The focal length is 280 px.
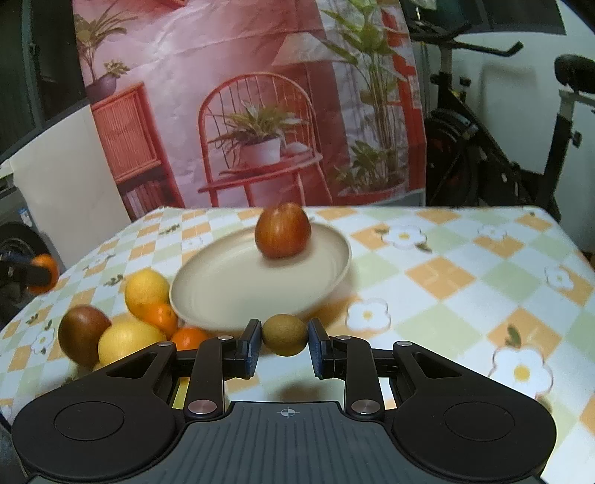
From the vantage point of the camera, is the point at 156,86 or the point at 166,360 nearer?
the point at 166,360

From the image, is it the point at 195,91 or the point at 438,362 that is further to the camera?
the point at 195,91

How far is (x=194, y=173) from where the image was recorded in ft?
2.880

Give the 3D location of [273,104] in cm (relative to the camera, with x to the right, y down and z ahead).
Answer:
(-4.4, -52.8, 83.6)

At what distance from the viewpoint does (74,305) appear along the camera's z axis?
1.151ft

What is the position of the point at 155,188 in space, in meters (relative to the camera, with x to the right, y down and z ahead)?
(-0.447, -0.246, 0.854)

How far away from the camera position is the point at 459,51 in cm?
87.9

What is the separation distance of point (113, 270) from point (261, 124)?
0.684m

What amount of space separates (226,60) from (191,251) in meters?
0.707

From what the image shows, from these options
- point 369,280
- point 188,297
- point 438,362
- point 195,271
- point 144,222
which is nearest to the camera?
point 438,362

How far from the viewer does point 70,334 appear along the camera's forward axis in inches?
8.07

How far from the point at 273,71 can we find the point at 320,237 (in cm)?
75.9

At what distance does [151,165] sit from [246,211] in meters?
0.527

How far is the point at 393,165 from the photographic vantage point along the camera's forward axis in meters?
1.059

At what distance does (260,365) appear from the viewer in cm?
20.9

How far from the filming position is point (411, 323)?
20.8 cm

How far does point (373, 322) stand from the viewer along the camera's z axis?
0.722 ft

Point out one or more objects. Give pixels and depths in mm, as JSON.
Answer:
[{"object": "tangerine", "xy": [160, 317], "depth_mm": 237}, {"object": "larger yellow citrus", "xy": [128, 341], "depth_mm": 190}, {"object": "plate", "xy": [208, 298], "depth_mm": 294}, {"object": "mandarin", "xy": [53, 272], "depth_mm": 174}, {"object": "brownish-red apple", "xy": [83, 331], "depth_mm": 211}, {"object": "lemon", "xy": [146, 287], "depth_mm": 257}]
